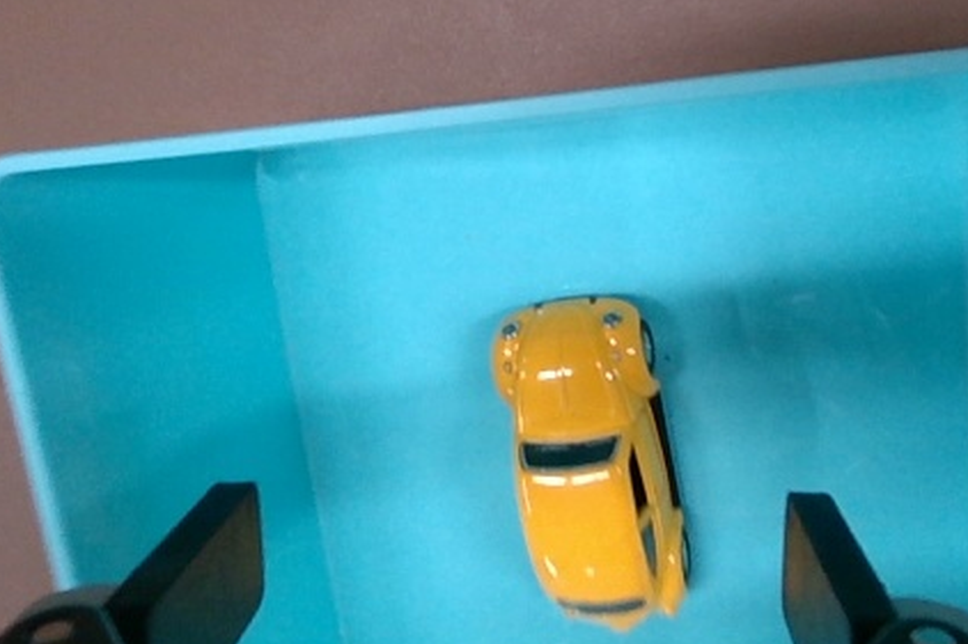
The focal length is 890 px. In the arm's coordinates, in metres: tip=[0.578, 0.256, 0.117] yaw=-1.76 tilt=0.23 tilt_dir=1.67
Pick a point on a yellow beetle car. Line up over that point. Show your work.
Yellow beetle car: at (590, 454)
Spot straight below the gripper: (619, 368)
Gap right in the image: about -0.006 m
Gap up in the image: about -0.023 m
Image right, in the arm's axes = (cos(yaw), sin(yaw)) = (cos(-1.76), sin(-1.76)) = (-0.188, -0.982)
Image up, in the arm's axes = (-sin(yaw), cos(yaw)) = (0.982, -0.188)
Move = gap right * image right + gap up * image up = -0.006 * (-0.188, -0.982) + (-0.023) * (0.982, -0.188) = (-0.021, 0.010) m
Goal = tip + move = (0.578, 0.256) + (-0.021, 0.010) = (0.557, 0.266) m
Distance to move = sqrt((-0.021)^2 + 0.010^2) = 0.023 m
Lined up to begin with (within 0.02 m)? 0.023 >= 0.02, so no
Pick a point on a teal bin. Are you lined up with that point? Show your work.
Teal bin: at (136, 335)
Spot straight below the gripper: (619, 368)
Gap right in the image: about -0.123 m
Gap up in the image: about 0.017 m
Image right, in the arm's axes = (cos(yaw), sin(yaw)) = (cos(-1.76), sin(-1.76)) = (-0.188, -0.982)
Image up, in the arm's axes = (-sin(yaw), cos(yaw)) = (0.982, -0.188)
Move = gap right * image right + gap up * image up = -0.123 * (-0.188, -0.982) + 0.017 * (0.982, -0.188) = (0.040, 0.118) m
Goal = tip + move = (0.578, 0.256) + (0.040, 0.118) = (0.618, 0.374) m
Distance to move = sqrt(0.040^2 + 0.118^2) = 0.125 m
Lined up (within 0.02 m)? 0.125 >= 0.02, so no
